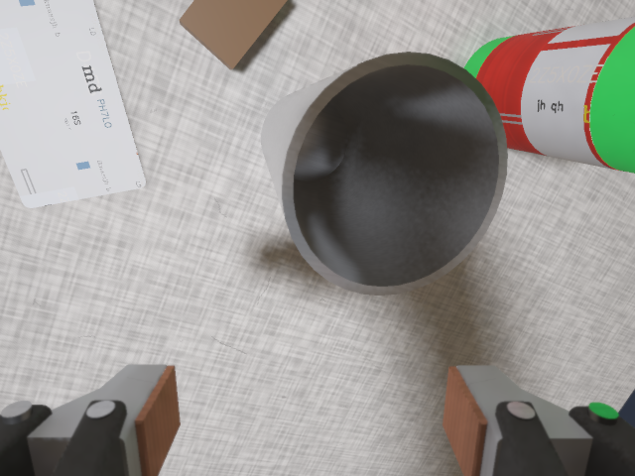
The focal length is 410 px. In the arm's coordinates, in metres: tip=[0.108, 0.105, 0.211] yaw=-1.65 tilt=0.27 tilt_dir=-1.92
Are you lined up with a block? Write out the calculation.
Block: pixel (229, 25)
Where the gripper would land: (246, 220)
Offset right in the picture ≈ -0.004 m
Offset up in the picture ≈ 0.092 m
Picture right, in the arm's axes = (cos(yaw), sin(yaw)) = (cos(-1.65), sin(-1.65)) = (-0.079, -0.997)
Picture up, in the arm's axes = (-sin(yaw), cos(yaw)) = (0.997, -0.079)
Move = offset right × picture right + offset up × picture up = -0.004 × (-0.079, -0.997) + 0.092 × (0.997, -0.079) = (0.092, -0.003) m
Goal = tip + move = (0.108, 0.105) + (0.092, -0.003) = (0.200, 0.102) m
Length of the move = √(0.092² + (-0.003)²) = 0.092 m
Lined up (within 0.02 m)? 0.092 ≥ 0.02, so no
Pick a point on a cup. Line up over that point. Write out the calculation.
Cup: pixel (387, 171)
Where the gripper would land: (246, 220)
Offset right in the picture ≈ 0.058 m
Offset up in the picture ≈ 0.034 m
Picture right, in the arm's axes = (cos(yaw), sin(yaw)) = (cos(-1.65), sin(-1.65)) = (-0.079, -0.997)
Picture up, in the arm's axes = (-sin(yaw), cos(yaw)) = (0.997, -0.079)
Move = offset right × picture right + offset up × picture up = 0.058 × (-0.079, -0.997) + 0.034 × (0.997, -0.079) = (0.029, -0.061) m
Goal = tip + move = (0.108, 0.105) + (0.029, -0.061) = (0.137, 0.044) m
Length of the move = √(0.029² + (-0.061)²) = 0.068 m
Lined up before moving (within 0.02 m)? 0.068 ≥ 0.02, so no
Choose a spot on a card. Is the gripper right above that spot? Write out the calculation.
Card: pixel (62, 105)
Where the gripper would land: (246, 220)
Offset right in the picture ≈ -0.077 m
Offset up in the picture ≈ 0.059 m
Picture right, in the arm's axes = (cos(yaw), sin(yaw)) = (cos(-1.65), sin(-1.65)) = (-0.079, -0.997)
Picture up, in the arm's axes = (-sin(yaw), cos(yaw)) = (0.997, -0.079)
Move = offset right × picture right + offset up × picture up = -0.077 × (-0.079, -0.997) + 0.059 × (0.997, -0.079) = (0.065, 0.072) m
Goal = tip + move = (0.108, 0.105) + (0.065, 0.072) = (0.173, 0.177) m
Length of the move = √(0.065² + 0.072²) = 0.097 m
Lined up (within 0.02 m)? 0.097 ≥ 0.02, so no
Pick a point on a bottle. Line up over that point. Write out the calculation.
Bottle: pixel (566, 91)
Where the gripper would land: (246, 220)
Offset right in the picture ≈ 0.118 m
Offset up in the picture ≈ 0.068 m
Picture right, in the arm's axes = (cos(yaw), sin(yaw)) = (cos(-1.65), sin(-1.65)) = (-0.079, -0.997)
Picture up, in the arm's axes = (-sin(yaw), cos(yaw)) = (0.997, -0.079)
Move = offset right × picture right + offset up × picture up = 0.118 × (-0.079, -0.997) + 0.068 × (0.997, -0.079) = (0.058, -0.123) m
Goal = tip + move = (0.108, 0.105) + (0.058, -0.123) = (0.166, -0.018) m
Length of the move = √(0.058² + (-0.123)²) = 0.136 m
Lined up before moving (within 0.02 m)? 0.136 ≥ 0.02, so no
